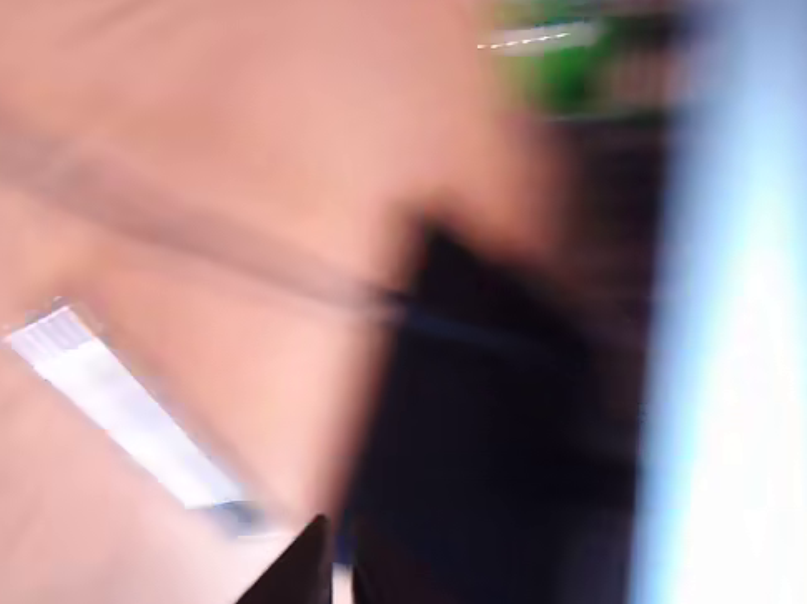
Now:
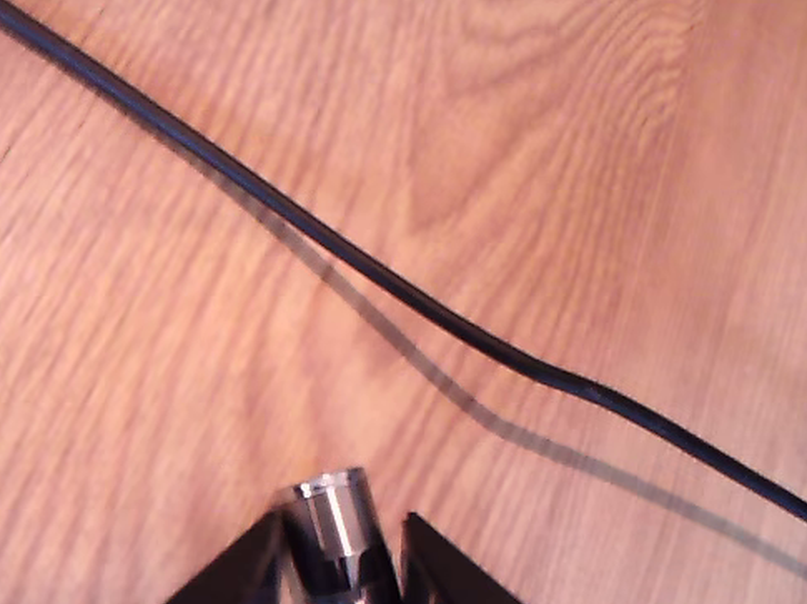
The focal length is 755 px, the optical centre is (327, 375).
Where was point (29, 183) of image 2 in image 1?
out of view
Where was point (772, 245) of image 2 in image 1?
[298, 116]
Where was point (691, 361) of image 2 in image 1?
[243, 204]
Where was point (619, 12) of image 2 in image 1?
out of view
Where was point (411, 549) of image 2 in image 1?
on the gripper
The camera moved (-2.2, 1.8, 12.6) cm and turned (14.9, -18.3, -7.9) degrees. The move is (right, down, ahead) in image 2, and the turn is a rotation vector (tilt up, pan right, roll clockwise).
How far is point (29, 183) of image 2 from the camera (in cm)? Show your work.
Same point in image 1: out of view, so can't triangulate
Depth by eye ≈ 13.7 cm
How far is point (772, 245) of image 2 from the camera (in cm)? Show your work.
Same point in image 1: (298, 116)
Lens distortion: small
With the camera's turn undone = (298, 116) rotated by (-14.9, 18.3, 7.9) degrees = (563, 331)
Parallax in x = 563 - 772 = -209 px
Pixels from centre = 563 - 327 = 236 px
Depth = (focal length * move right - pixels from centre * move ahead) / parallax = (755 * (-2.2) - 236 * 12.6) / (-209) = (-1661 - 2973.6) / (-209) = -4634.6 / (-209) = 22.2 cm
